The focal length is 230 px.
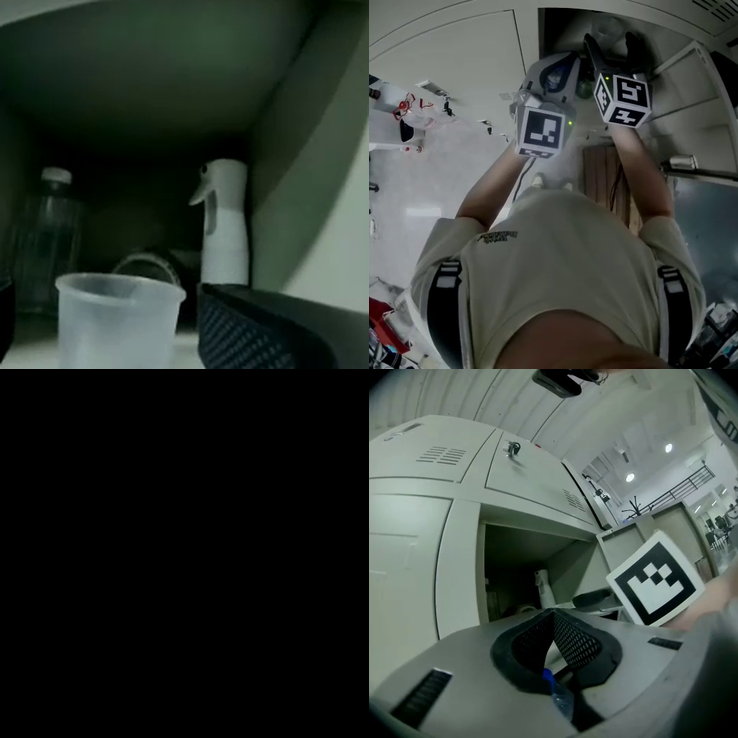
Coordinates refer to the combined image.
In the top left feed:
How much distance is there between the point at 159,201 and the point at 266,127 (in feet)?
0.760

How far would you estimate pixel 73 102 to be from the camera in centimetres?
21.8

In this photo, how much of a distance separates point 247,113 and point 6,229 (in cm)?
30.8

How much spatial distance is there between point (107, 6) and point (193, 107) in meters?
0.140

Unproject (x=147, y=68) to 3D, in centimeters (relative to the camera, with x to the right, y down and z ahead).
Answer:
(-2.7, -9.8, 18.3)

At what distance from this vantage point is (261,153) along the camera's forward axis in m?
0.265

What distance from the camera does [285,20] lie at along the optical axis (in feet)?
0.470

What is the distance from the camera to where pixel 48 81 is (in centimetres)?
17.9

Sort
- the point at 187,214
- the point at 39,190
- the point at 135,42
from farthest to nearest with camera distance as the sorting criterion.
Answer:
the point at 187,214 → the point at 39,190 → the point at 135,42

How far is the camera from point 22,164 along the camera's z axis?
0.238 m

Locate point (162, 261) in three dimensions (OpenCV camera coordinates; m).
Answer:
(-0.021, 0.086, 0.258)

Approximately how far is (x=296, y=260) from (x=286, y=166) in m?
0.077

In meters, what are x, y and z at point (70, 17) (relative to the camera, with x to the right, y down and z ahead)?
(-0.069, -0.115, 0.122)

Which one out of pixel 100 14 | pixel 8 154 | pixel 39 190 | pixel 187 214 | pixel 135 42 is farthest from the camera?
pixel 187 214

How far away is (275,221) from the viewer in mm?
224

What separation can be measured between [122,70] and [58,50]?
57 mm

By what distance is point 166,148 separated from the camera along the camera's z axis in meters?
0.344

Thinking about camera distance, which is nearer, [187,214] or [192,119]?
[192,119]

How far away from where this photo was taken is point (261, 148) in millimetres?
265

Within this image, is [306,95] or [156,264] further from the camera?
[156,264]

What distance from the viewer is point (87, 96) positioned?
210 mm

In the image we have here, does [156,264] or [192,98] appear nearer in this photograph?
[192,98]

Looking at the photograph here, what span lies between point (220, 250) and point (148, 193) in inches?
7.65
